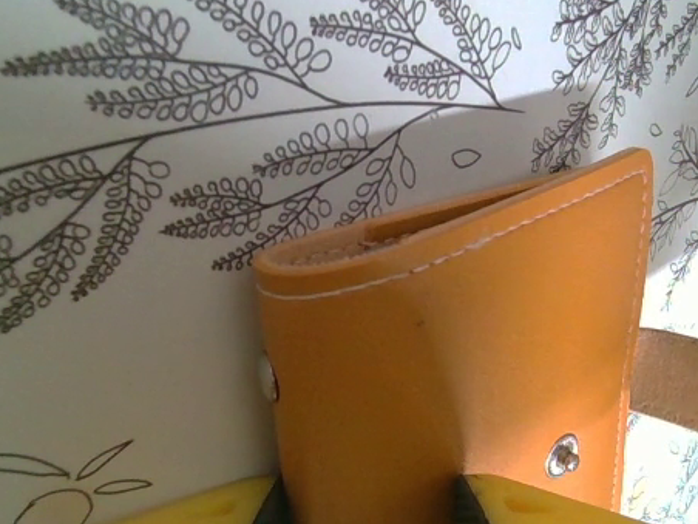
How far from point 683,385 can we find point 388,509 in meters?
0.077

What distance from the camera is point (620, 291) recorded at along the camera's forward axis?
109 mm

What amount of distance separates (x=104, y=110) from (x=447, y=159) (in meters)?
0.052

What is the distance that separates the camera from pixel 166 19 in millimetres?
63

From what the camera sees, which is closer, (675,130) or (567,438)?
(567,438)

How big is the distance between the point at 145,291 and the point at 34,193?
0.63 inches

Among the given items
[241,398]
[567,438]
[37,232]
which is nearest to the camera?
[37,232]

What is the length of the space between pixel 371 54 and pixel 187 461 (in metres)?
0.059

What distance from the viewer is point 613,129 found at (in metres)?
0.121

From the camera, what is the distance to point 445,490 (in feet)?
0.297

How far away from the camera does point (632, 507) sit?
196mm

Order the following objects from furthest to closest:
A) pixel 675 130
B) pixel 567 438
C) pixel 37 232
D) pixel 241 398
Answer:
pixel 675 130
pixel 567 438
pixel 241 398
pixel 37 232

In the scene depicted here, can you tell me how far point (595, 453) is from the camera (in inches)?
4.73

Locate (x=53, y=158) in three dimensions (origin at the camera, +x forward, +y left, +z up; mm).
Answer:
(60, 29, 10)

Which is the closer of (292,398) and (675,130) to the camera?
(292,398)

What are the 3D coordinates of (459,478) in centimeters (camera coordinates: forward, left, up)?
(8.9, -1.7, -3.2)

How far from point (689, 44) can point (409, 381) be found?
0.104 metres

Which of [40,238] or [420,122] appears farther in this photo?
[420,122]

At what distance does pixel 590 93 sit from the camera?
112 millimetres

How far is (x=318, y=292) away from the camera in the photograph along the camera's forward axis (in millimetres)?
70

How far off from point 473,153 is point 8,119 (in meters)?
0.066

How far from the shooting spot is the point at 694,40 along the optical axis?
5.14 inches

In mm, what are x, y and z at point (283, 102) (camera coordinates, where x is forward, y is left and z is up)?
(74, 8, 19)
